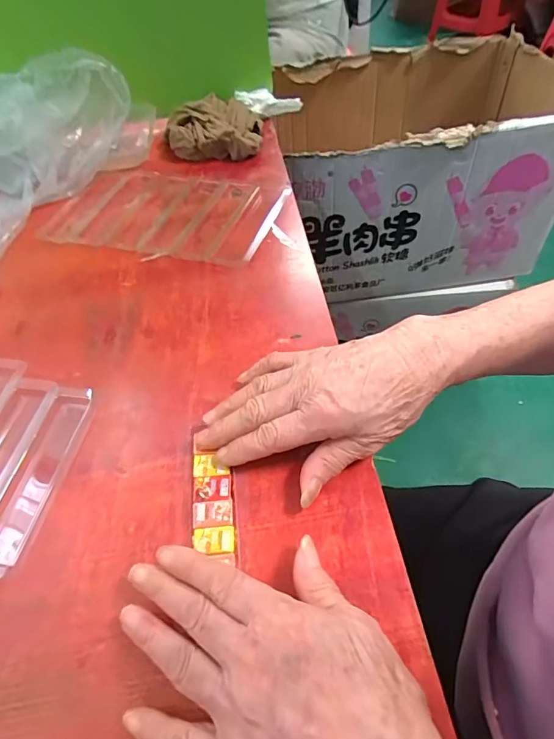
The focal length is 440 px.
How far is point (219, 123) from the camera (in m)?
0.525
